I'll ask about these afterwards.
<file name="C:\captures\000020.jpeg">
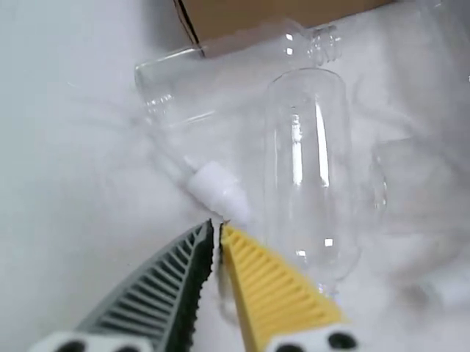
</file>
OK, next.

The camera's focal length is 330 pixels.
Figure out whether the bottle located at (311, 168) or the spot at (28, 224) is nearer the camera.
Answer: the bottle located at (311, 168)
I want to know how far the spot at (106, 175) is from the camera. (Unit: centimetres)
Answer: 21.3 cm
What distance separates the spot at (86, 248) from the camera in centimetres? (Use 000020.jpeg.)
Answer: 19.5 cm
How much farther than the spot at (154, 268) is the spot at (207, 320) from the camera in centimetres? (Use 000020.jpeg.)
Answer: 6.2 cm
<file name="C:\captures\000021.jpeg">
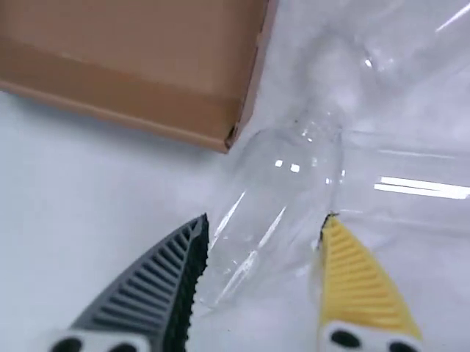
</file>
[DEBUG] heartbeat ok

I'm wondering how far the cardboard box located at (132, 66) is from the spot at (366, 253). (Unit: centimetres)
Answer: 14.3 cm
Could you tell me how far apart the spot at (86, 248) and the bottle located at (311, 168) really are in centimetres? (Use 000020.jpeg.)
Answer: 13.8 cm
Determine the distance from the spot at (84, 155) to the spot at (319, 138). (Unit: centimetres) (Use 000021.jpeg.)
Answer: 13.8 cm
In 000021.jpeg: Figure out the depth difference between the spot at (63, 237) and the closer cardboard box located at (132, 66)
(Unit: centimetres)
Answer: 5.8 cm
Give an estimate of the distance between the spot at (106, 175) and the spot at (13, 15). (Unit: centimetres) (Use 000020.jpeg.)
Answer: 21.5 cm
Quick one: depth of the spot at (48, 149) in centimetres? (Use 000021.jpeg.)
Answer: 20.6 cm
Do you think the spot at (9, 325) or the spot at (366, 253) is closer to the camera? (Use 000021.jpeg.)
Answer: the spot at (366, 253)
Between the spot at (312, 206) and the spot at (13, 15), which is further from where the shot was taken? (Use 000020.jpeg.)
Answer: the spot at (13, 15)
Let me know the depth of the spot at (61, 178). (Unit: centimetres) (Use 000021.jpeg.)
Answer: 21.2 cm
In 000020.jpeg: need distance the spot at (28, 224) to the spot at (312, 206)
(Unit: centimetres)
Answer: 17.6 cm
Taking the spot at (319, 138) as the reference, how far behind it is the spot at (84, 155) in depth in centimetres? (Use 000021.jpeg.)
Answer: 3.5 cm
